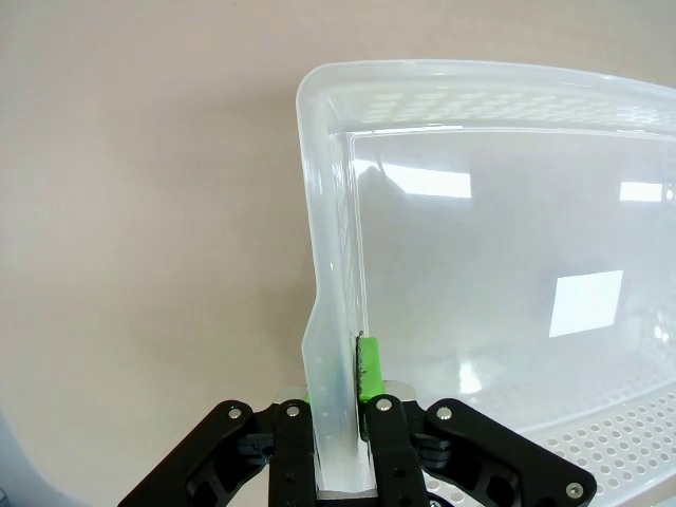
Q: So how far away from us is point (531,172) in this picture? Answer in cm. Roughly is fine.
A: ~17 cm
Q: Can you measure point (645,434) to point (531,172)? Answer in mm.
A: ~195 mm
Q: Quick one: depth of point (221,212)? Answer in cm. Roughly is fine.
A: ~20 cm
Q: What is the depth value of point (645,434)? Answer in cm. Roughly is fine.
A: ~18 cm
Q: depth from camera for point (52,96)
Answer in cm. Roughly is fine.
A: ~18 cm
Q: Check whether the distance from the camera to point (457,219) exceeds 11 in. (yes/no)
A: No
